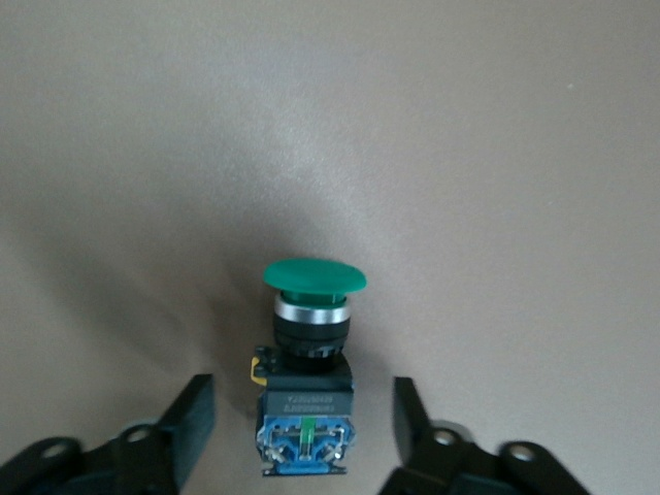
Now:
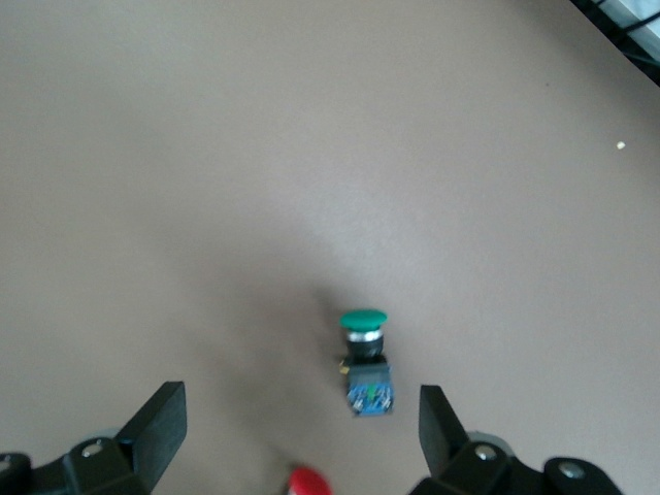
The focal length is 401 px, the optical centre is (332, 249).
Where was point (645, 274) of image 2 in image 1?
out of view
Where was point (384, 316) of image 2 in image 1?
[358, 277]
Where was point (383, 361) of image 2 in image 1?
[341, 371]
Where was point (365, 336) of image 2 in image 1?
[313, 314]
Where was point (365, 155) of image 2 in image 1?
out of view
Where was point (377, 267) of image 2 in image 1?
[357, 179]
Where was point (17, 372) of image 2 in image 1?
out of view
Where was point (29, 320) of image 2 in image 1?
out of view
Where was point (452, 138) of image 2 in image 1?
out of view
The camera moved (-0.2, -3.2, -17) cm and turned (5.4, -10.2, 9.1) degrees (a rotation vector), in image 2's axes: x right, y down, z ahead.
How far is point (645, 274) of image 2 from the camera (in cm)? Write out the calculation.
Same point in image 1: out of view, so can't triangulate
Depth ≈ 32.9 cm
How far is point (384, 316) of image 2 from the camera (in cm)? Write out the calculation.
Same point in image 1: (358, 277)
Lens distortion: small
Corrected for the turn = (358, 277) rotated by (-5.4, 10.2, -9.1) degrees = (439, 306)
Disparity in x = 439 - 384 = 55 px
Pixels from centre = 439 - 332 = 107 px
Depth = (focal length · move right - pixels from centre · move ahead) / disparity = (401 · (-0.2) - 107 · (-17)) / 55 = (-80.2 - (-1819)) / 55 = 1738.8 / 55 = 31.6 cm
